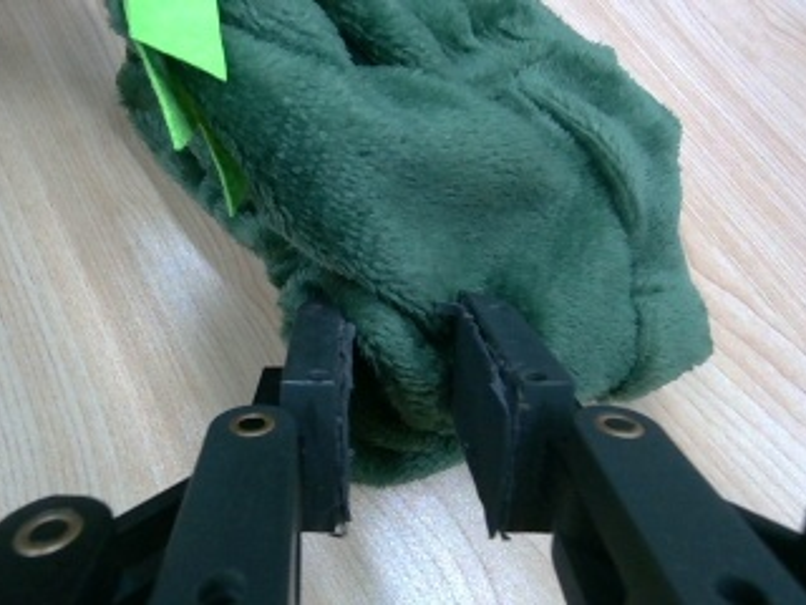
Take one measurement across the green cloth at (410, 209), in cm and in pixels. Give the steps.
Actual span ≈ 9.0 cm
Endpoints: (281, 291), (625, 76)
Span in the image = √((625 - 281)² + (291 - 76)²) = 406 px
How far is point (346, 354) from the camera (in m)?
0.087
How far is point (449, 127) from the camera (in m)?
0.102
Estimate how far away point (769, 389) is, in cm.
17.2
